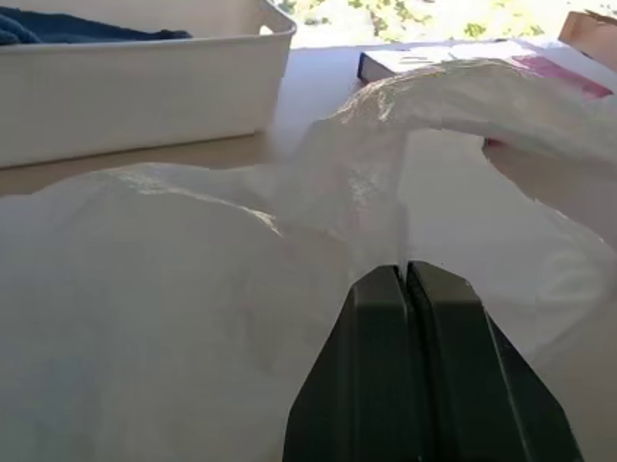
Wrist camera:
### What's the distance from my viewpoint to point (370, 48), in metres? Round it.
0.69

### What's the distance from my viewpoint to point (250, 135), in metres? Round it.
0.49

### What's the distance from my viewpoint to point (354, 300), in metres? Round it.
0.08

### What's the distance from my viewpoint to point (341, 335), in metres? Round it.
0.07

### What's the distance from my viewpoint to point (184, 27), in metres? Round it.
0.49

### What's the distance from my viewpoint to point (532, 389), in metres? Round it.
0.06

